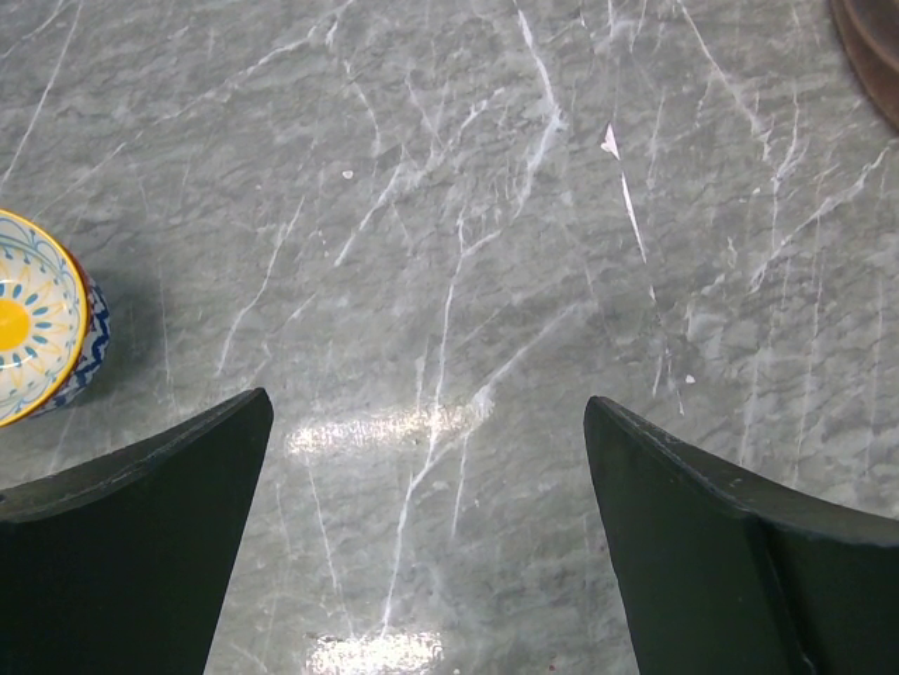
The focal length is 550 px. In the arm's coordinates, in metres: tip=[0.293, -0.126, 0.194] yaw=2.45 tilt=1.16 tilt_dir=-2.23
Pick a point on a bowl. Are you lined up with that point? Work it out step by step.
Bowl: pixel (54, 310)
Going straight down, the gripper lands at: (463, 457)
Offset right in the picture ≈ -0.244 m
Offset up in the picture ≈ 0.082 m
Picture right, in the arm's axes = (cos(yaw), sin(yaw)) = (cos(2.45), sin(2.45)) = (-0.770, 0.638)
Picture up, in the arm's axes = (-sin(yaw), cos(yaw)) = (-0.638, -0.770)
Move = offset right × picture right + offset up × picture up = -0.244 × (-0.770, 0.638) + 0.082 × (-0.638, -0.770) = (0.136, -0.219) m
Target = tip + move = (0.293, -0.126) + (0.136, -0.219) = (0.429, -0.345) m
Length of the move = √(0.136² + (-0.219)²) = 0.258 m
Lined up (within 0.02 m)? 0.258 ≥ 0.02, so no
